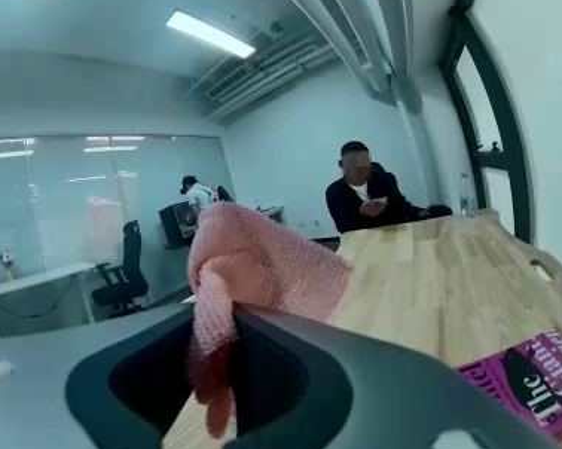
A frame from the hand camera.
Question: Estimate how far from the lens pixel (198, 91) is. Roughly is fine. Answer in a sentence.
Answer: Pixel (198, 91) sits about 12 ft away.

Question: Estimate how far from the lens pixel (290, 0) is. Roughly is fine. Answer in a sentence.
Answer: Pixel (290, 0) sits about 6 ft away.

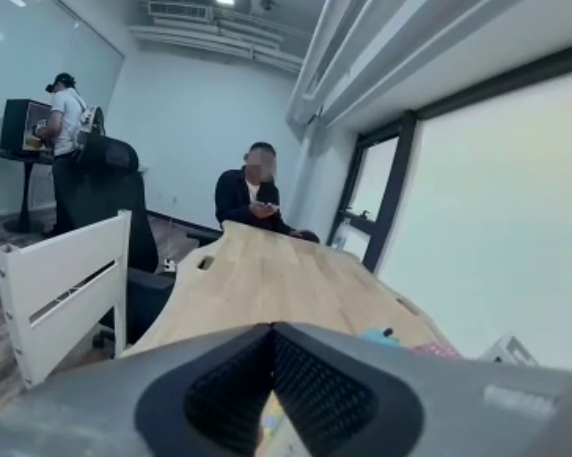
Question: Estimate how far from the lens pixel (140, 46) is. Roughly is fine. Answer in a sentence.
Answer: Pixel (140, 46) sits about 9 ft away.

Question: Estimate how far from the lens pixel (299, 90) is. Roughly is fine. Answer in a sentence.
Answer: Pixel (299, 90) sits about 7 ft away.

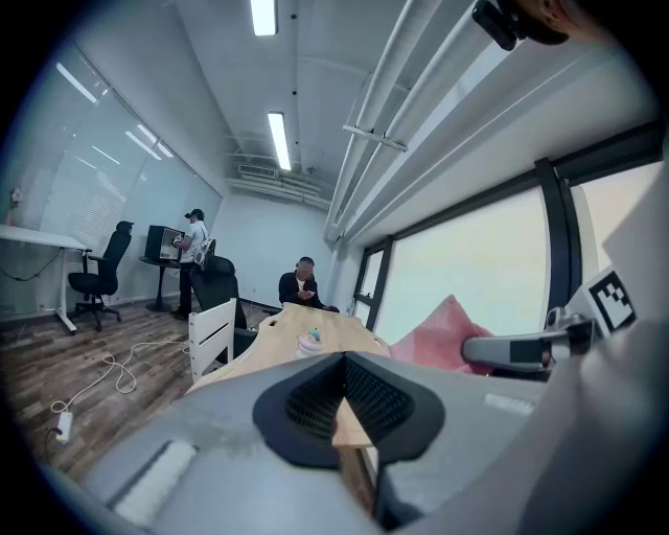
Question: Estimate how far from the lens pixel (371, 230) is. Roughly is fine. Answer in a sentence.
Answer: Pixel (371, 230) sits about 6 ft away.

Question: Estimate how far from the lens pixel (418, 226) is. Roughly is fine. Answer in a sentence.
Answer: Pixel (418, 226) sits about 4 ft away.

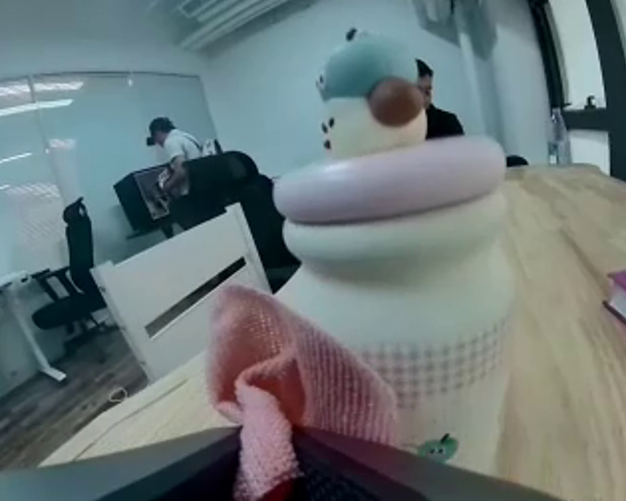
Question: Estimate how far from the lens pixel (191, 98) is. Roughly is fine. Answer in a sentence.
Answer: Pixel (191, 98) sits about 11 ft away.

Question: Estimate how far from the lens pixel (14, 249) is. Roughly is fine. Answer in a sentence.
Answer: Pixel (14, 249) sits about 5 ft away.

